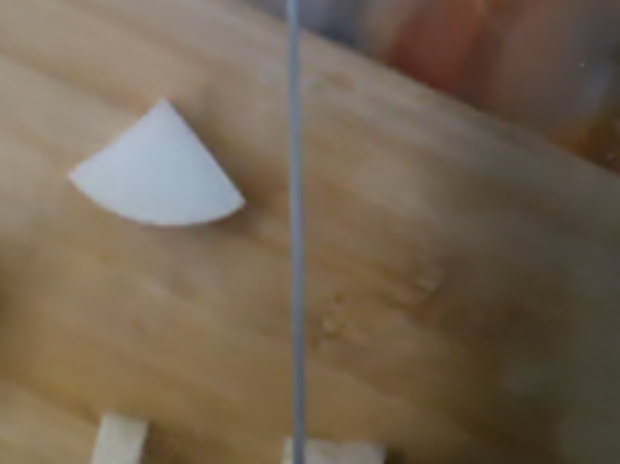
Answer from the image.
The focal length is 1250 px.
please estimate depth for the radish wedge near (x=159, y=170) 32.4 centimetres
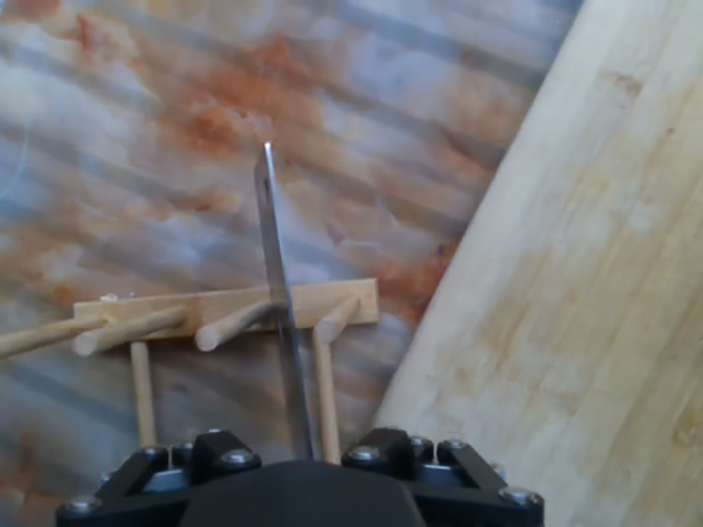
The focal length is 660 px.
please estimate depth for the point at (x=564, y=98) 30.6 centimetres
